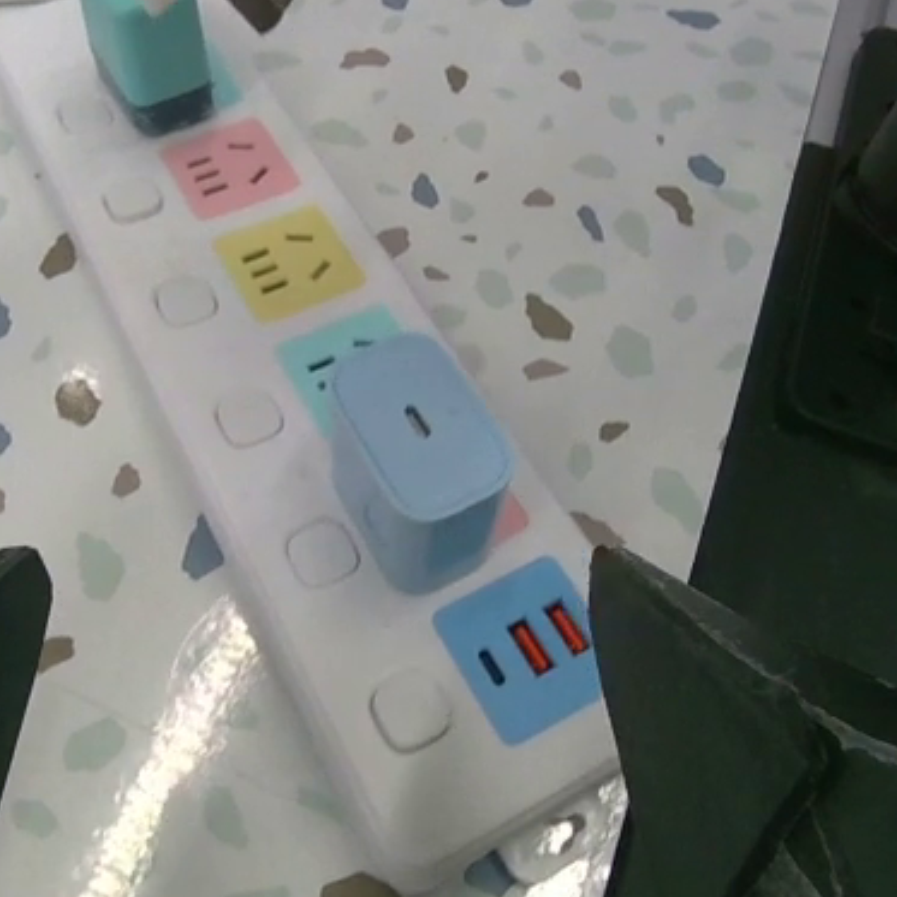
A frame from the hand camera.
Should someone behind the camera, looking the same way, grab the white power strip with their left or right hand to avoid reaching across their body?
A: left
B: right
A: left
Suppose an object were set at the exact midpoint of the white power strip and the blue charger. Would it show up left of the white power strip in the image?
A: no
B: yes
A: no
